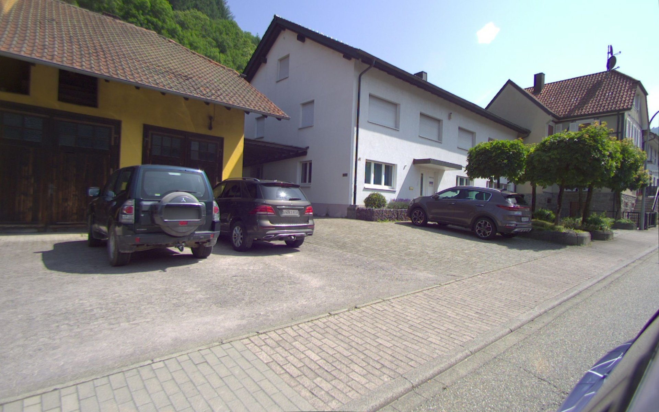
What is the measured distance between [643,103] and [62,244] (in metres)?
35.9

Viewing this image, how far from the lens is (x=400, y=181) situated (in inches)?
661

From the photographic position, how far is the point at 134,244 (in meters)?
5.96

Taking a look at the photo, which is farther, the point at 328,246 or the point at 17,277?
the point at 328,246

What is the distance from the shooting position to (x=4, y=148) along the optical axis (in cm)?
920

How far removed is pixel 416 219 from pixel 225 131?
8.15 metres

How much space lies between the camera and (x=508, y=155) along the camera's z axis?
1278 centimetres

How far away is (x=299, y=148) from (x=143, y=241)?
1118 centimetres

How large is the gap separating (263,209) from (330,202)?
779 centimetres

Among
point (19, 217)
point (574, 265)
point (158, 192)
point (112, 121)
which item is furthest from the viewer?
point (112, 121)

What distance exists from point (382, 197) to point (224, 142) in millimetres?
6746

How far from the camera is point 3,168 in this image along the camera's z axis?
9.22m

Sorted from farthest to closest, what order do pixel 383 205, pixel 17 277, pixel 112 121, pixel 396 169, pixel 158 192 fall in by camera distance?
pixel 396 169, pixel 383 205, pixel 112 121, pixel 158 192, pixel 17 277

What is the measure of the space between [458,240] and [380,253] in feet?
9.80

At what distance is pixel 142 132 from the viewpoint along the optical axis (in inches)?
448

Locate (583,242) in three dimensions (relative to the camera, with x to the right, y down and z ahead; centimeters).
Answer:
(854, 130, 1127)

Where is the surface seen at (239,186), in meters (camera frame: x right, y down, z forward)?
(-2.22, -0.38, 8.79)

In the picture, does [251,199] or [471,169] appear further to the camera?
[471,169]

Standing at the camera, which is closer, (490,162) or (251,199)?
(251,199)

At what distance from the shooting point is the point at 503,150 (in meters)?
12.9

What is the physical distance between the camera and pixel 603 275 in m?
7.23

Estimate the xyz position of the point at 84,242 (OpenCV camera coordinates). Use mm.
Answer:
(-6000, 977, 8508)

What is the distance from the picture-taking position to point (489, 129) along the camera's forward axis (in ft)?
75.3
